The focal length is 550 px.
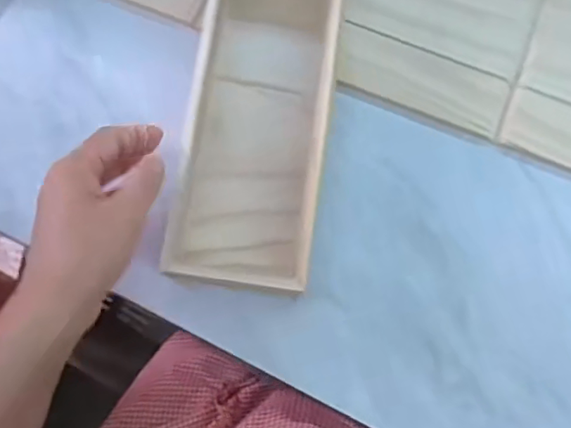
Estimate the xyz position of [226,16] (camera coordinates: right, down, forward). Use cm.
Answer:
(-5.2, -17.1, 47.4)

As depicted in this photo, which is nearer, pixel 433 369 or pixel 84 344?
pixel 433 369

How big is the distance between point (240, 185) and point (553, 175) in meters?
0.262

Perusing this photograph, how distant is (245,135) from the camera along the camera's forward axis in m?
0.447

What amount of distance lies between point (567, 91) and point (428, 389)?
0.926 ft

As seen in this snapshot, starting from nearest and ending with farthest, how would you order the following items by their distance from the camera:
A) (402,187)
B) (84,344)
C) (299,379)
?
(299,379), (402,187), (84,344)

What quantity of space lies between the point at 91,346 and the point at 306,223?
2.686 feet

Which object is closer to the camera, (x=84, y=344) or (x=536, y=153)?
(x=536, y=153)

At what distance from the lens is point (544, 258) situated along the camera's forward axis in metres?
0.457

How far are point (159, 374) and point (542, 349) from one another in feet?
1.019

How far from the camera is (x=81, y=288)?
1.015 feet

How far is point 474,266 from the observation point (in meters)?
0.449

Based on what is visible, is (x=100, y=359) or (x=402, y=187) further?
(x=100, y=359)

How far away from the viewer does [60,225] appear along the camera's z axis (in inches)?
12.27

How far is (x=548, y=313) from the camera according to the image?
0.443 m

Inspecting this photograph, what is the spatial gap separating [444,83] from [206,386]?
0.330m

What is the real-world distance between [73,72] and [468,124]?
0.345 metres

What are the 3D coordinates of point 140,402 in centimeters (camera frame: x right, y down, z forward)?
(-12.1, 15.7, 45.9)

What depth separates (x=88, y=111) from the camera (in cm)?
46.6

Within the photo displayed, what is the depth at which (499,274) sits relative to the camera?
0.448 metres

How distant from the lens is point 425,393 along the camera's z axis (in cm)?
42.1

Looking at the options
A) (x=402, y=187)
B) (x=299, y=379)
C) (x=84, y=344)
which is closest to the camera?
(x=299, y=379)

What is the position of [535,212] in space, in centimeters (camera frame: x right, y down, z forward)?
(20.6, -0.1, 46.5)
